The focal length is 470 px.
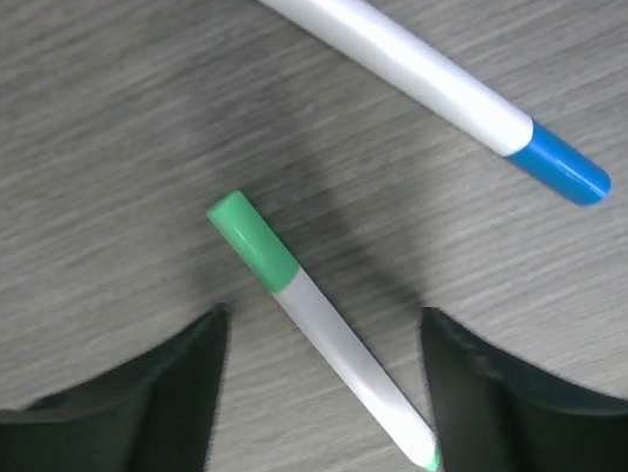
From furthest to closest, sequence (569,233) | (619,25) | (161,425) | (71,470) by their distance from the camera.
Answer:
1. (569,233)
2. (619,25)
3. (161,425)
4. (71,470)

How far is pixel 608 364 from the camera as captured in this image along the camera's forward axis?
0.526 feet

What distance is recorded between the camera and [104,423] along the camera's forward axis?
0.218 feet

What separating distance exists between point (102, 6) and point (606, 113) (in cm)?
14.0

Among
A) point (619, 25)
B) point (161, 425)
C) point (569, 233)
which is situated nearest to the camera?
point (161, 425)

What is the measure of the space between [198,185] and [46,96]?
0.046 meters

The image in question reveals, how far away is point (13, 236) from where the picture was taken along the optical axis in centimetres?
14.5

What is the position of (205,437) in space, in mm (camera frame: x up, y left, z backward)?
(-52, 28, -120)

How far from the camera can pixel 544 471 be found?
63mm

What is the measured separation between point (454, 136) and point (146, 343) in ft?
0.391

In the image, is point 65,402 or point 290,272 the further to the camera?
point 290,272

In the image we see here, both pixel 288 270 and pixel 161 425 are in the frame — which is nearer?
pixel 161 425

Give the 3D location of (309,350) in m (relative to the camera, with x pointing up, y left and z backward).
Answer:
(-0.039, 0.001, -0.159)

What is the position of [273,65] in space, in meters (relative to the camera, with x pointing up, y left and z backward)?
(0.045, 0.011, -0.127)

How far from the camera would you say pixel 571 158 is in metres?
0.126

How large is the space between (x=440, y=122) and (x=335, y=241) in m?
0.046

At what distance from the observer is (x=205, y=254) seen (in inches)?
5.76

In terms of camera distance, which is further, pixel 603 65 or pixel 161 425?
pixel 603 65

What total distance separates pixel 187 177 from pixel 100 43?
4.0 cm

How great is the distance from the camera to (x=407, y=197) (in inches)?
5.49

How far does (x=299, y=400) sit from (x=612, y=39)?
148 mm

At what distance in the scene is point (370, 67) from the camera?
4.85 inches

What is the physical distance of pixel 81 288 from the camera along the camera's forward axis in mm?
151
